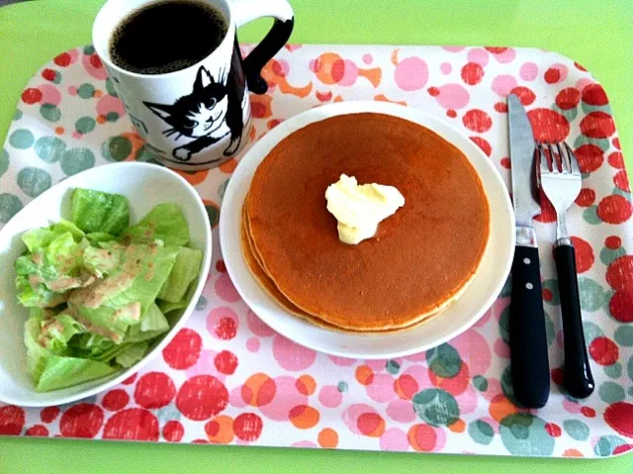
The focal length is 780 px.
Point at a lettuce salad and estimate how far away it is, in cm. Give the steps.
Location: (102, 287)
Opposite edges: (33, 380), (169, 204)
Apparent size = √((169 − 33)² + (380 − 204)²) = 222 px
True size ≈ 14.1 cm
Distance = focal length × true size / apparent size = 780 × 14.1 / 222 = 49.5 cm
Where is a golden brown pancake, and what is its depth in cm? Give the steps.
Location: (401, 240)
Opposite edges: (246, 205), (486, 238)
Apparent size = √((486 − 246)² + (238 − 205)²) = 242 px
True size ≈ 15.5 cm
Distance = focal length × true size / apparent size = 780 × 15.5 / 242 = 50.0 cm
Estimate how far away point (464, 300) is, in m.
0.506
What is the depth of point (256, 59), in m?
0.553
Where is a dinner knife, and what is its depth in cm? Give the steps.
Location: (525, 269)
Opposite edges: (513, 94), (531, 406)
Apparent size = √((531 − 513)² + (406 − 94)²) = 313 px
True size ≈ 20.4 cm
Distance = focal length × true size / apparent size = 780 × 20.4 / 313 = 50.8 cm
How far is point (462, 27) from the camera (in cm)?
64.3
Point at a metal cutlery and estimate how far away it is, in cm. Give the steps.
Location: (565, 258)
Opposite edges: (557, 143), (579, 397)
Apparent size = √((579 − 557)² + (397 − 143)²) = 255 px
True size ≈ 17.0 cm
Distance = focal length × true size / apparent size = 780 × 17.0 / 255 = 52.0 cm
